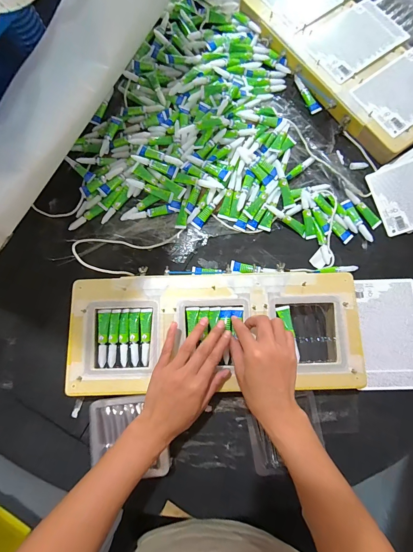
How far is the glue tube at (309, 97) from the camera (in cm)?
55.2
